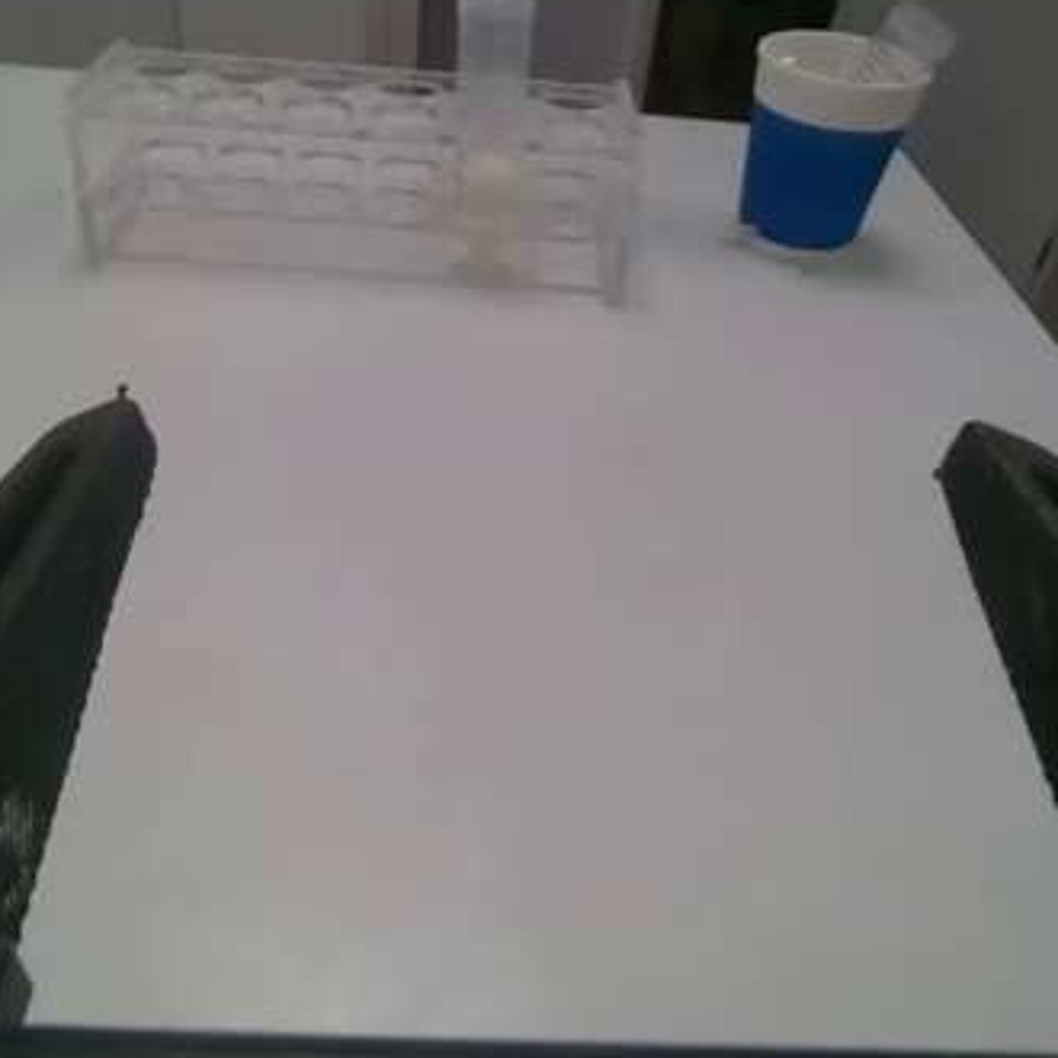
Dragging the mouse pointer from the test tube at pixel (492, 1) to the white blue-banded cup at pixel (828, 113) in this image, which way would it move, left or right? Right.
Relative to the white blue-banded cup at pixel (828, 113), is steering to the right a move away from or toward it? Toward.
